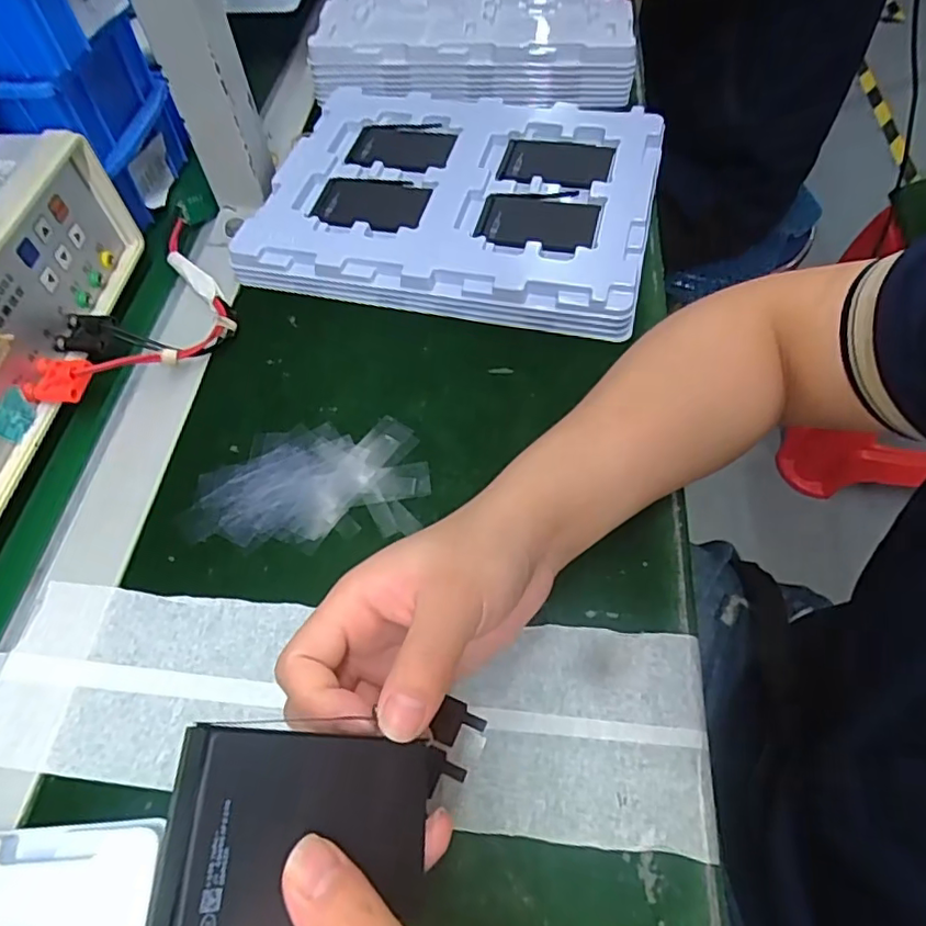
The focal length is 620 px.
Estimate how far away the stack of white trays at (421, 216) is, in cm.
47.0
